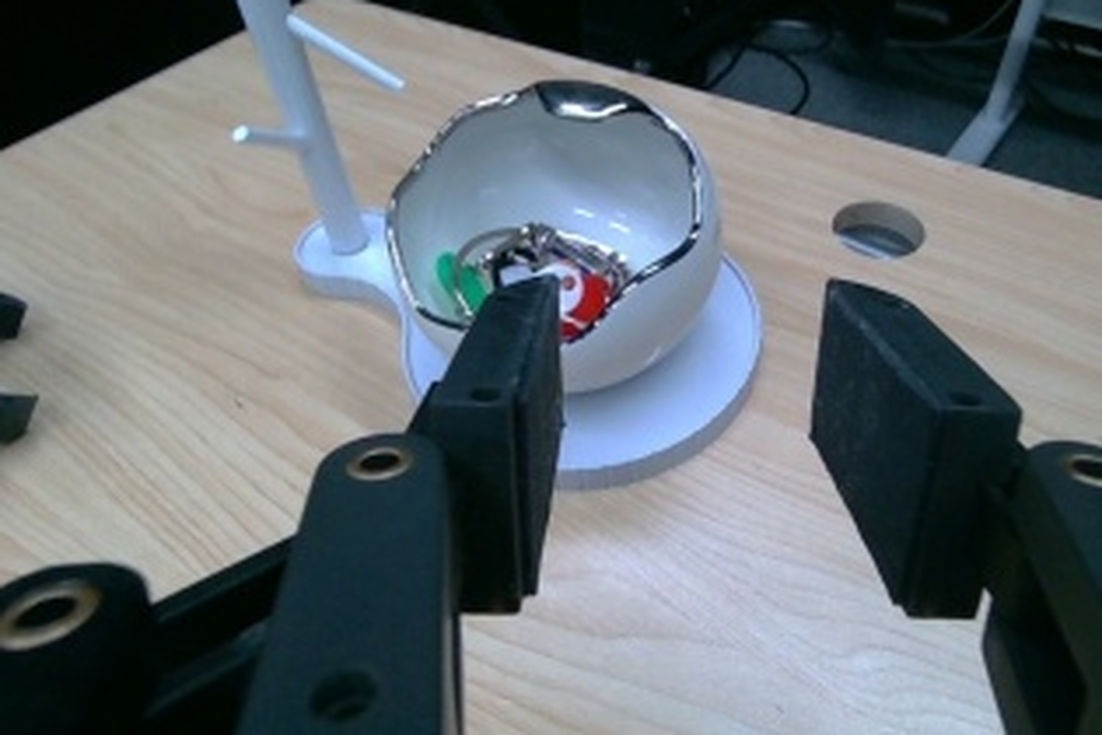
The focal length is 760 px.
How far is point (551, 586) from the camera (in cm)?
28.5
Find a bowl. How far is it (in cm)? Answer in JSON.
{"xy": [554, 183], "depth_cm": 36.3}
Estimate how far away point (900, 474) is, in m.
0.08
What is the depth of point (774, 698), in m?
0.25
